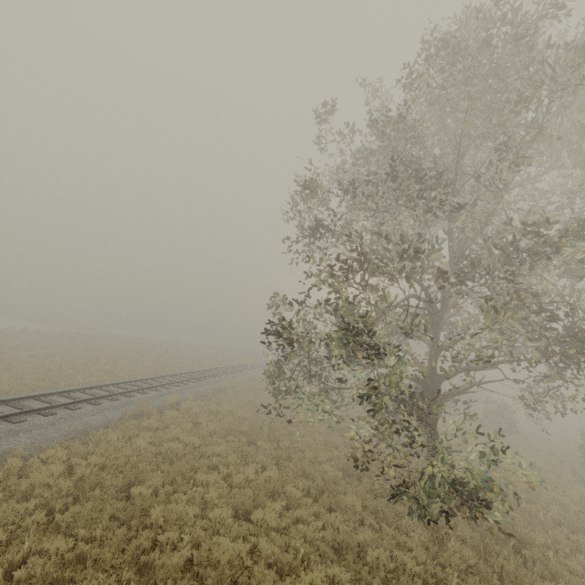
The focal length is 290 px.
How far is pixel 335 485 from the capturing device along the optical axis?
10.5m

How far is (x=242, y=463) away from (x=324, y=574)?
5223 millimetres

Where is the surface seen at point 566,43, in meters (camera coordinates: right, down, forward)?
(6.41, -5.83, 6.85)

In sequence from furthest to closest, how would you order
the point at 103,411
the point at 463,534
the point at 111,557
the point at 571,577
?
the point at 103,411
the point at 463,534
the point at 571,577
the point at 111,557

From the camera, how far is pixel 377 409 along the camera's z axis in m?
6.53

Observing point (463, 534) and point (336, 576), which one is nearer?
point (336, 576)

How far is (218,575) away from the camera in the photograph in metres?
5.88

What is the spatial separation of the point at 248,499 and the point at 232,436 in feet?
14.9

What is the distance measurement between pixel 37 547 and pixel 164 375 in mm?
15745

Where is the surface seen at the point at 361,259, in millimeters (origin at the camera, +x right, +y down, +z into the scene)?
(1632, -789, 6918)

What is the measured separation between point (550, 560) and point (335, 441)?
29.4 ft

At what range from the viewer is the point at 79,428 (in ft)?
35.9

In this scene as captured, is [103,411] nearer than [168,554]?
No

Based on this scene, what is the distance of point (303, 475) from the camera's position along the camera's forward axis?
1096cm

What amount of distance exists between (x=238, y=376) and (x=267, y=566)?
74.0ft

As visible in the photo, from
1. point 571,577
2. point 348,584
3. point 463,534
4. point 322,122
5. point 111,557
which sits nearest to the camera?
point 111,557

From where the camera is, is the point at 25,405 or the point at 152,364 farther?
the point at 152,364

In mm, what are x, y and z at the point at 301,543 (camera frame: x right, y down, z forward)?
(218, 6290, 7332)

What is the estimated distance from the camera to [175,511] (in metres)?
7.55

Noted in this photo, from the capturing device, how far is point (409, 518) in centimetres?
918

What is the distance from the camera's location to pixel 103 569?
5855 mm
